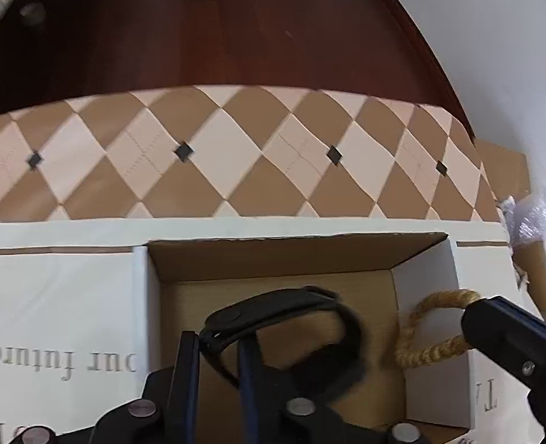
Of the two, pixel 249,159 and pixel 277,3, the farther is pixel 277,3.
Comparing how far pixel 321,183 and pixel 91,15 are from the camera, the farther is pixel 91,15.
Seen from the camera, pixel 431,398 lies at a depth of 0.191 m.
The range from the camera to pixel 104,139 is 0.239 m.
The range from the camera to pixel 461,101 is 0.965 m.
